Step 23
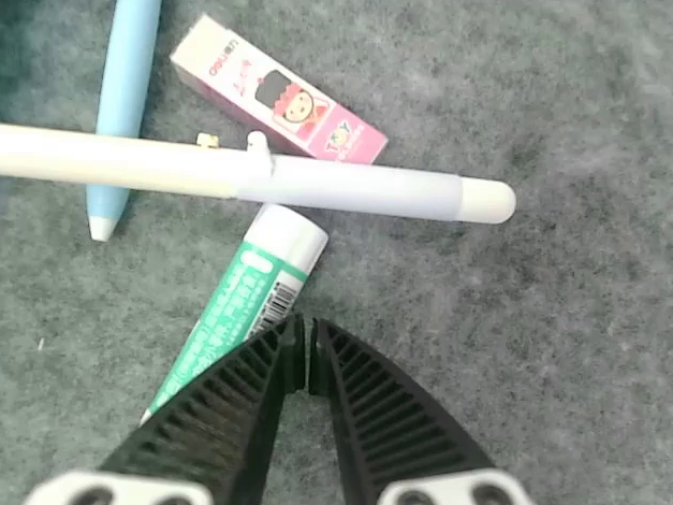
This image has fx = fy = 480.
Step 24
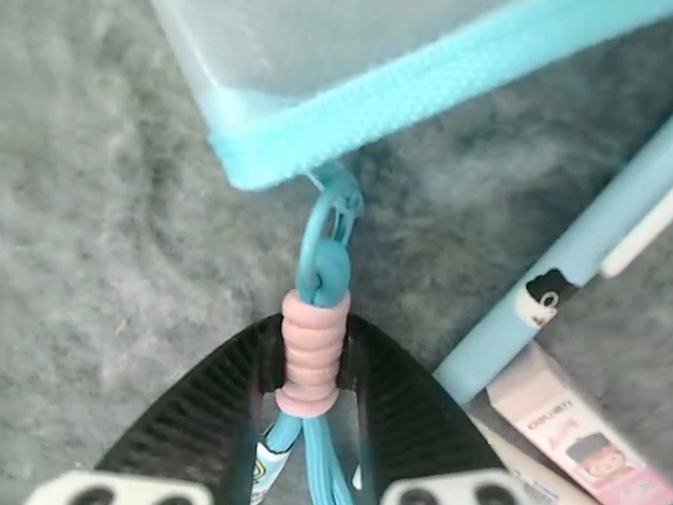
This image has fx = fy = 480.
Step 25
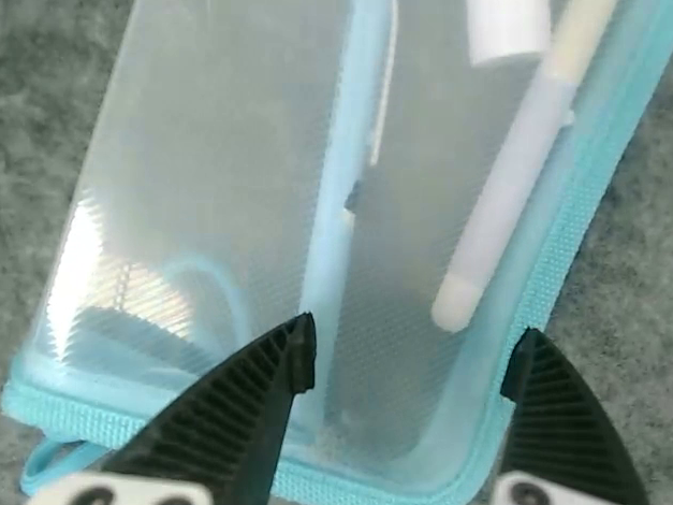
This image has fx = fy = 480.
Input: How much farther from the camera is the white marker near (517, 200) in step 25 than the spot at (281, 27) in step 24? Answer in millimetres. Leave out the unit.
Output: 48
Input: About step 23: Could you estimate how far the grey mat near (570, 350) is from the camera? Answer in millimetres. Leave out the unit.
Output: 144
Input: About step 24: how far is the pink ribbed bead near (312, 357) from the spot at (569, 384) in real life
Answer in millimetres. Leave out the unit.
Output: 60
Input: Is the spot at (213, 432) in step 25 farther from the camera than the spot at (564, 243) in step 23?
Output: no
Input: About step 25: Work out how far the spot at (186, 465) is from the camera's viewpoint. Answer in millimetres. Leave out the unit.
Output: 81
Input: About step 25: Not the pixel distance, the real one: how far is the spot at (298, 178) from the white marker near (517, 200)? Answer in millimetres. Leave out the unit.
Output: 64
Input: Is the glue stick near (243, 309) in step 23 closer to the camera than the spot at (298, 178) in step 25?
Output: yes
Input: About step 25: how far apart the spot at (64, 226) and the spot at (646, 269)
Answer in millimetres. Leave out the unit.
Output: 172
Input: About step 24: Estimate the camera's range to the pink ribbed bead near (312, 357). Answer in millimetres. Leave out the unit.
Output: 110
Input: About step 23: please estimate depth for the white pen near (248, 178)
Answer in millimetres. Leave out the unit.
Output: 114
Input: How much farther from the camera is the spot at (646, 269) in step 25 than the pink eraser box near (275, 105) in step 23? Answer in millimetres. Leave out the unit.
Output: 20
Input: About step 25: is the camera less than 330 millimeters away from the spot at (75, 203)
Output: yes
